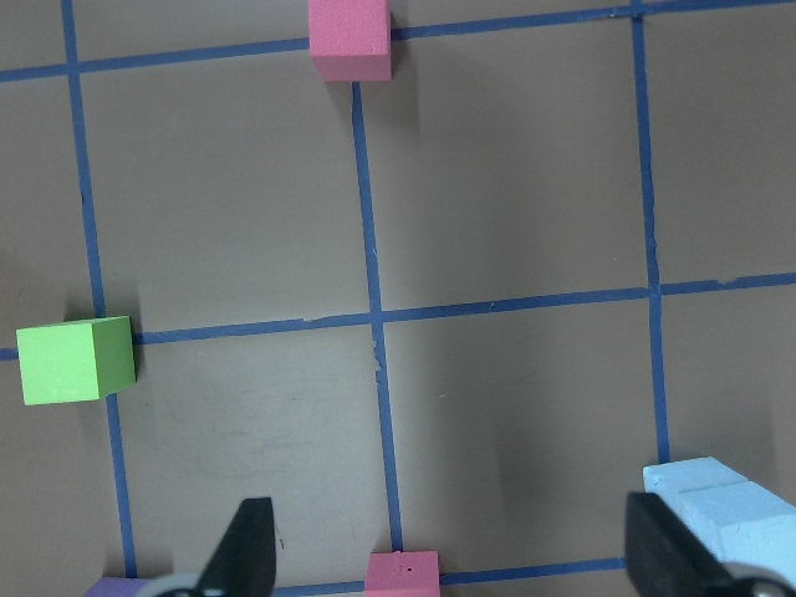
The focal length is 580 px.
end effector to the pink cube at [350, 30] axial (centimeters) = 30
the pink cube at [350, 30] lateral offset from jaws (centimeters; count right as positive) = -5
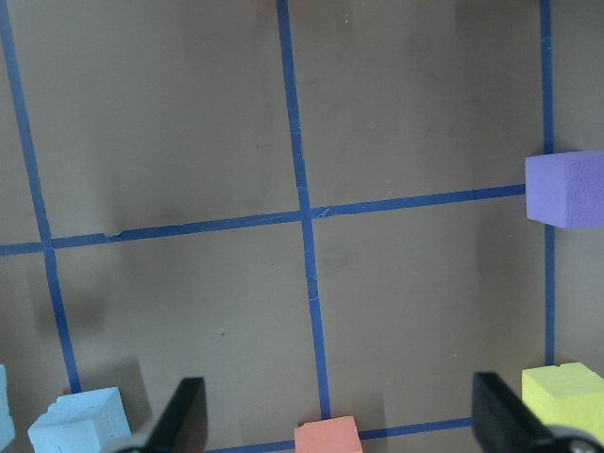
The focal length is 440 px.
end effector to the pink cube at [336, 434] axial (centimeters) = 25
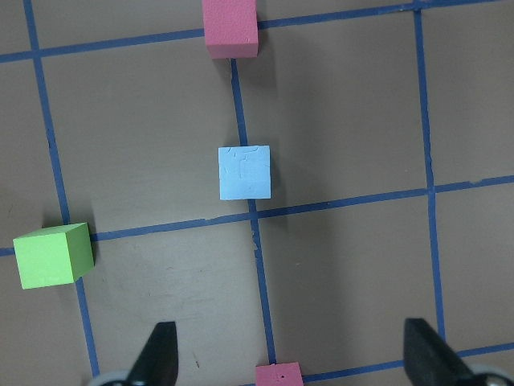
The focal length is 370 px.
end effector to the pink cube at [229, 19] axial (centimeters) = 27
